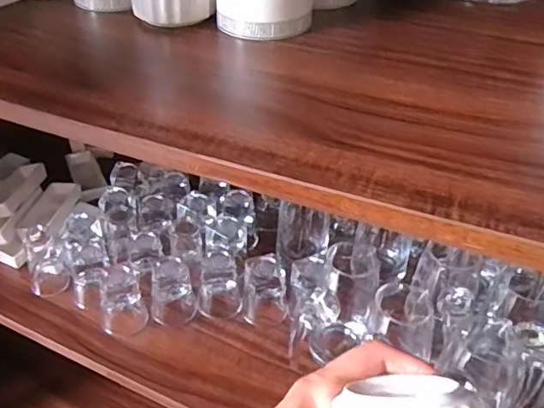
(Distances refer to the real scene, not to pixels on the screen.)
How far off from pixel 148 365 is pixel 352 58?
0.912 ft

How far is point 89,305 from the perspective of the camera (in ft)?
1.518

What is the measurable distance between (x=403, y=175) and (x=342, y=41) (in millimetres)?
156

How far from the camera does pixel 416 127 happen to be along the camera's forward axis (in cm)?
26.2

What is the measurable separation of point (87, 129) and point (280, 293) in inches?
9.23

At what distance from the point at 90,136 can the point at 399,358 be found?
18.6 cm

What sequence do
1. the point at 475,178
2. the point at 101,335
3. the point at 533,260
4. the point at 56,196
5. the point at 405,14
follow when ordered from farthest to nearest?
the point at 56,196 → the point at 101,335 → the point at 405,14 → the point at 475,178 → the point at 533,260

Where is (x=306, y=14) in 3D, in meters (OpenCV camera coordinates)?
(0.022, -0.125, 0.351)

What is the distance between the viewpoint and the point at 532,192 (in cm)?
22.4

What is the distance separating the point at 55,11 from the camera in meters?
0.396

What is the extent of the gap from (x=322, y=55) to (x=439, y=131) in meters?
0.104

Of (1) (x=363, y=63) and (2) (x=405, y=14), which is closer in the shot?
(1) (x=363, y=63)

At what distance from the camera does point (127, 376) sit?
0.421m

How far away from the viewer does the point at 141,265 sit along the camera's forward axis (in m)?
0.454

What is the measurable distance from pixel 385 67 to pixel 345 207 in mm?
130

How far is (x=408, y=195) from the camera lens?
8.72 inches

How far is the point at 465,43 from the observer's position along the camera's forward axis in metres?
0.355

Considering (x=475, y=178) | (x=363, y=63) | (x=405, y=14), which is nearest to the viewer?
(x=475, y=178)

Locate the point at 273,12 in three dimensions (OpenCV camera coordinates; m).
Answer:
(0.001, -0.121, 0.334)

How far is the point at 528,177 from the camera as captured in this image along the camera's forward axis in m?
0.232

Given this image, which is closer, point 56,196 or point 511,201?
point 511,201

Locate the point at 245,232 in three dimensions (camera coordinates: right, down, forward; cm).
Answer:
(-2.4, 2.5, 48.4)

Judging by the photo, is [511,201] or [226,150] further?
[226,150]
